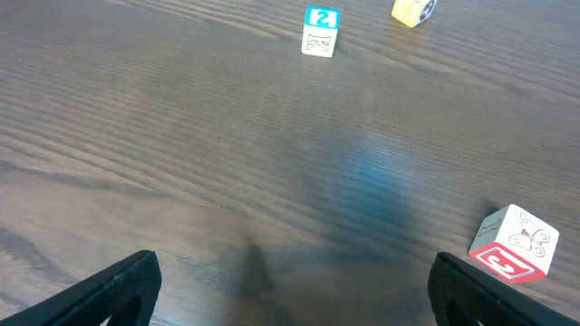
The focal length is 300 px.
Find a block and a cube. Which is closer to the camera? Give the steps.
Block: pixel (512, 248), depth ≈ 16.2 cm
Cube: pixel (413, 14), depth ≈ 29.7 cm
Comparison: 16.2 < 29.7
Closer to the camera: block
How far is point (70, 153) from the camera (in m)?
0.21
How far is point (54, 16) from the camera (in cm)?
28.2
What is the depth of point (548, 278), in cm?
18.5
